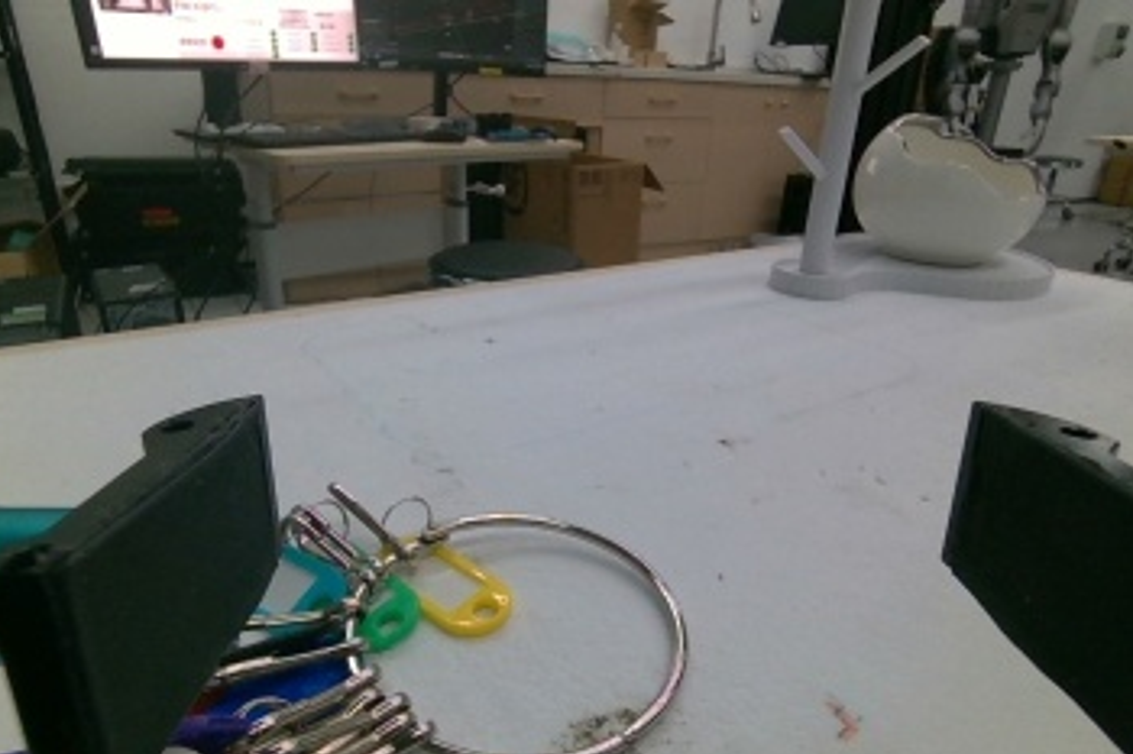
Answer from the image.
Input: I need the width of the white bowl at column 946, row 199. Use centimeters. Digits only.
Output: 12.5
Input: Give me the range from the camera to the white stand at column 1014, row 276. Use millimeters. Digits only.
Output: 515
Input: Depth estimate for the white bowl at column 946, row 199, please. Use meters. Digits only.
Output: 0.510
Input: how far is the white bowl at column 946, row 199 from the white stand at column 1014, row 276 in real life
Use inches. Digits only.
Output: 3.1
